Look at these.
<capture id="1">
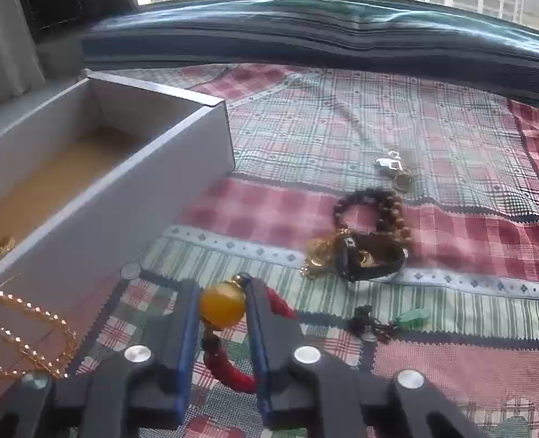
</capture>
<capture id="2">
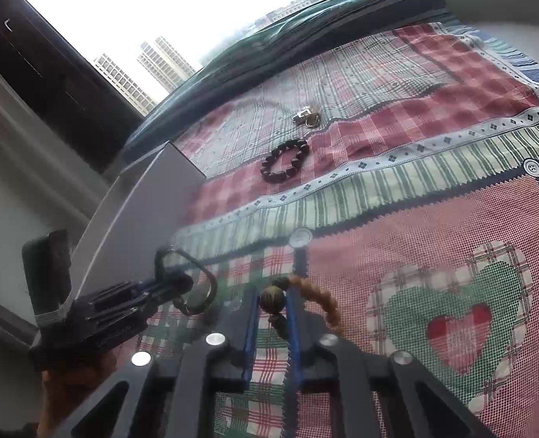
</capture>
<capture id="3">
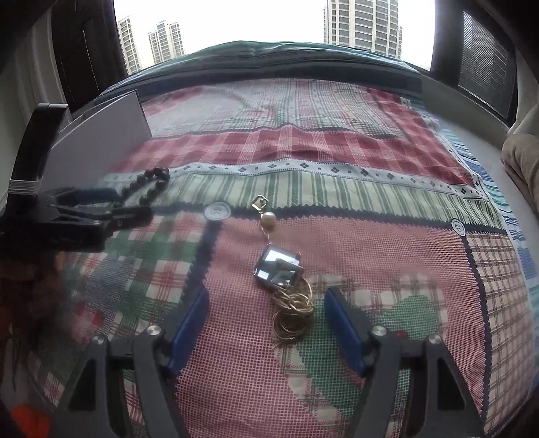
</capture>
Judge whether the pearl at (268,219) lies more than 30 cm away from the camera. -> No.
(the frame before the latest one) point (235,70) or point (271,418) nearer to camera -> It's point (271,418).
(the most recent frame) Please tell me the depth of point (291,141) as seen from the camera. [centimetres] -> 23.4 cm or so.
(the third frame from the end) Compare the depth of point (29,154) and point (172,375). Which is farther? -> Point (29,154) is more distant.
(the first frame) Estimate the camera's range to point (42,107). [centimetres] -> It's 43.7 cm away.
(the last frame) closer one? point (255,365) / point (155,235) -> Point (255,365) sits closer.
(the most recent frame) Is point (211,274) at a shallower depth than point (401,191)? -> Yes.
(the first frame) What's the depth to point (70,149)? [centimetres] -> That's 50.5 cm.
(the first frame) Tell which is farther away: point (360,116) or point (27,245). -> The farther one is point (360,116).
